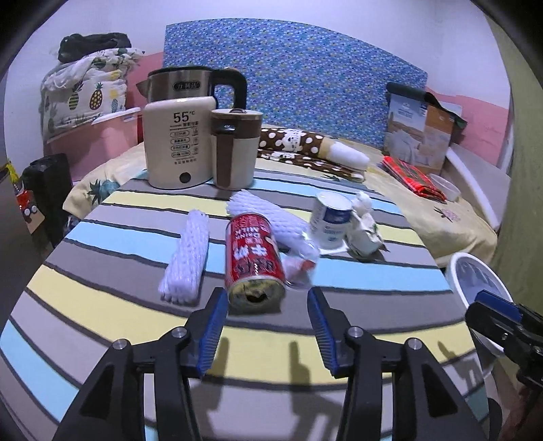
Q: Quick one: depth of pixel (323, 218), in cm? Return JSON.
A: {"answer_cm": 23.7}
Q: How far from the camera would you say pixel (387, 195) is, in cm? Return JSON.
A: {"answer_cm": 64.1}
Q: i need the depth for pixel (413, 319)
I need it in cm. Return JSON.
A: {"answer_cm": 18.0}
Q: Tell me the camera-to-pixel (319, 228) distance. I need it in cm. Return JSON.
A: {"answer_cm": 24.6}
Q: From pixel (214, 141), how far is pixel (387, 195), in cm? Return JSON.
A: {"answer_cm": 60.5}
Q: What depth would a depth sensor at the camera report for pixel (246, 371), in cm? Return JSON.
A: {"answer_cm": 13.3}
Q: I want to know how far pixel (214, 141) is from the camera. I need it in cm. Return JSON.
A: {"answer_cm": 30.0}
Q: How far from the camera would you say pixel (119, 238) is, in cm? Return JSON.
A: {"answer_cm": 21.9}
